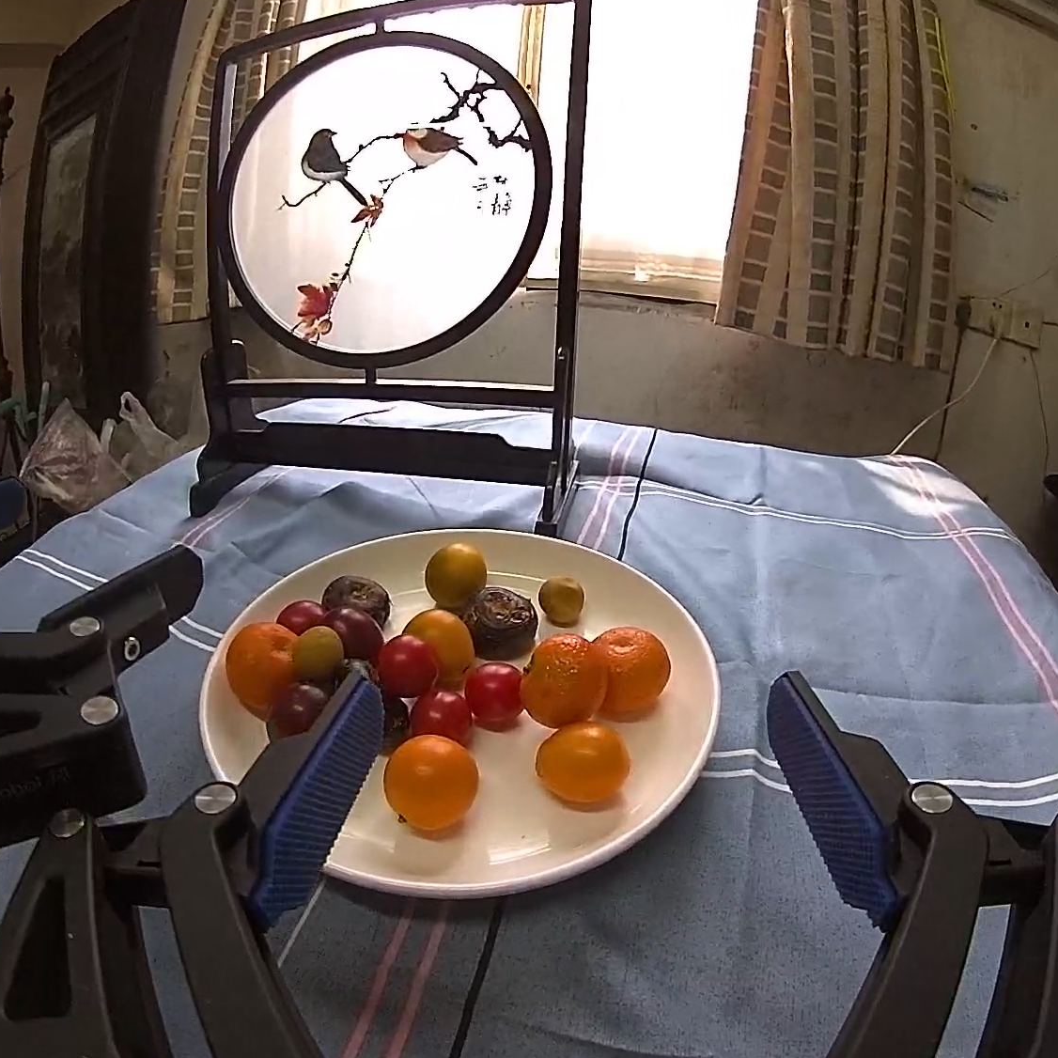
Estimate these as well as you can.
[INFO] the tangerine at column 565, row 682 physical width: 4 centimeters
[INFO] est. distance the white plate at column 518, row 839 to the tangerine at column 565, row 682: 7 centimeters
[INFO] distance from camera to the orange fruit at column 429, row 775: 20 centimeters
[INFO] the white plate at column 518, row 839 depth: 21 centimeters
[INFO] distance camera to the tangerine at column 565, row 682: 24 centimeters
